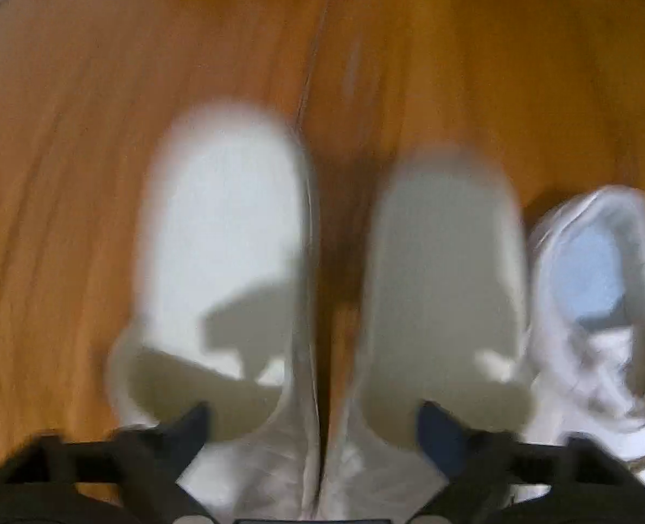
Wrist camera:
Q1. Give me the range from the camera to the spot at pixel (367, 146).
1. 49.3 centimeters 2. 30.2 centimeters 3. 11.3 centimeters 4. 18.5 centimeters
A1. 2

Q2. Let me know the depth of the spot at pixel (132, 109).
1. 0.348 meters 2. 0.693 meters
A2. 1

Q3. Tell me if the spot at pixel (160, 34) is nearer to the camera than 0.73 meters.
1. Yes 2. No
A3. 1

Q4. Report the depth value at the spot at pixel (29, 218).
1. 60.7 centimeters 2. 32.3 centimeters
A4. 2

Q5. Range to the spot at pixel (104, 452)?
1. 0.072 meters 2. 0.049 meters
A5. 1

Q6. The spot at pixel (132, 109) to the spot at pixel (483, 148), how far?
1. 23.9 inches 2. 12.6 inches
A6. 2

